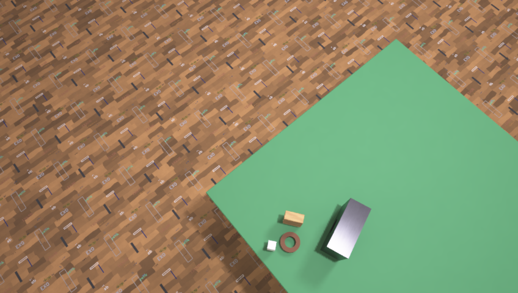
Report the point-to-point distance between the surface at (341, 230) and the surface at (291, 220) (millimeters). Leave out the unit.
137

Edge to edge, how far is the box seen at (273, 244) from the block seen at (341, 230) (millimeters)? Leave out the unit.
129

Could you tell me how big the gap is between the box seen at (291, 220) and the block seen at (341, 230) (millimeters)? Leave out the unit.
80

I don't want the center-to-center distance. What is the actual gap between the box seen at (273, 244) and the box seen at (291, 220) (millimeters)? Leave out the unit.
62

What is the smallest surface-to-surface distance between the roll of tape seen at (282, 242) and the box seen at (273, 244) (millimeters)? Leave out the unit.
12

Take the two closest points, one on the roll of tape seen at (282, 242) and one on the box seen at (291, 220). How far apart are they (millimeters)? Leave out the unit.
21

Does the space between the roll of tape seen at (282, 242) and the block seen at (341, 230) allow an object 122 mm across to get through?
no

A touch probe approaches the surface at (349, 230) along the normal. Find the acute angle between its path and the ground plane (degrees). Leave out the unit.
90

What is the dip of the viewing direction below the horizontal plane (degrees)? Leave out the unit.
70

